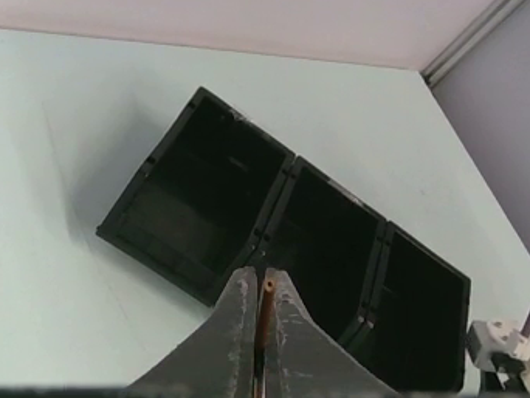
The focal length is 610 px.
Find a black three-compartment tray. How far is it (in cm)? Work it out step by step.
Position in the image: (220, 199)
Edges: (145, 158), (463, 372)
Size in the image = sqrt((463 - 145)^2 + (372 - 158)^2) = 383 px
Physical size ≈ 36.4 cm
Depth = focal length * physical size / size in the image = 610 * 36.4 / 383 = 58.0 cm
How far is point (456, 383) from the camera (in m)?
0.575
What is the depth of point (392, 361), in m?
0.647
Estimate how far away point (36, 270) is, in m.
0.495
